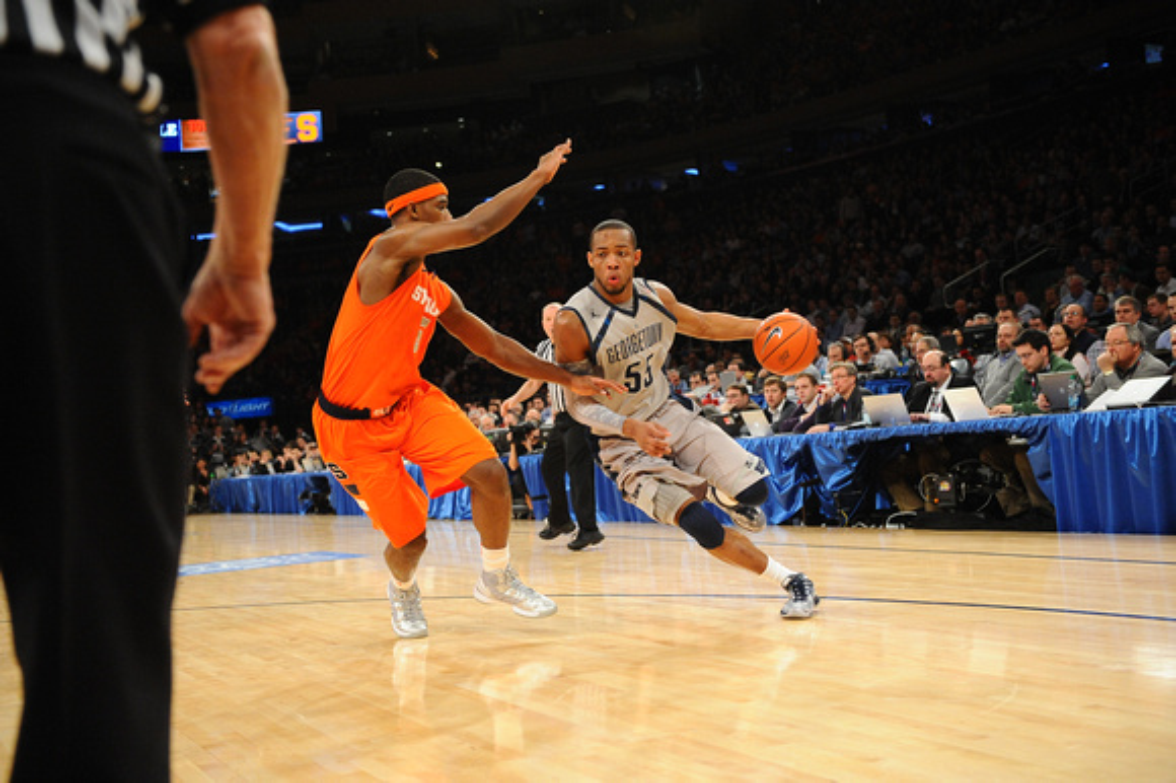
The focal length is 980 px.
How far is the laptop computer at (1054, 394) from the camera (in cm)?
745.9
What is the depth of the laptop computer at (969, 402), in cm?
760.2
